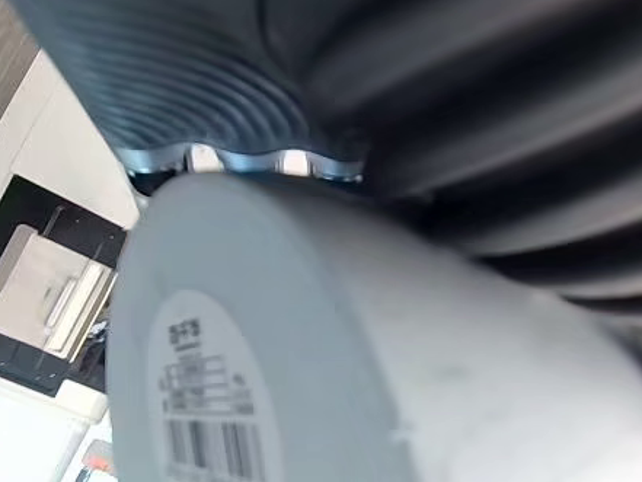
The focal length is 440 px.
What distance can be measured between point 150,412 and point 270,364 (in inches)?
1.54

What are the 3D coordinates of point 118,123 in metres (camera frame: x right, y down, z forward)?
(-0.035, -0.021, 0.083)

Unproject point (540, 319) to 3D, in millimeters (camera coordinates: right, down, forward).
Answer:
(32, 12, 63)

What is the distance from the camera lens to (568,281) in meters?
0.061

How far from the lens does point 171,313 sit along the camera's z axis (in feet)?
0.270

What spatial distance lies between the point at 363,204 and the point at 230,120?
1.05 inches

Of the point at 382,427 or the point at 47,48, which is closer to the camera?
the point at 382,427

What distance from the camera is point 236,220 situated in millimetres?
67

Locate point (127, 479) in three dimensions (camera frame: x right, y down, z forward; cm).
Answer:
(-4.3, 5.3, 9.7)

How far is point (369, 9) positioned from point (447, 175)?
0.023 metres

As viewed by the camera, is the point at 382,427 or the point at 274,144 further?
the point at 274,144

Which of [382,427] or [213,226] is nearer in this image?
[382,427]

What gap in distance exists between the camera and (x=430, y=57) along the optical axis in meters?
0.056

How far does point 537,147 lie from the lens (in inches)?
2.19

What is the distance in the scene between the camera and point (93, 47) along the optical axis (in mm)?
69

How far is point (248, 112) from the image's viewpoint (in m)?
0.073

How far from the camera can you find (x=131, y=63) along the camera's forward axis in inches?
2.75

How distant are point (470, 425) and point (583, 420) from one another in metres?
0.019

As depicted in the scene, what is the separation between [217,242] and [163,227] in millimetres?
17

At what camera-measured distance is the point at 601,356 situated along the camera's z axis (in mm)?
63
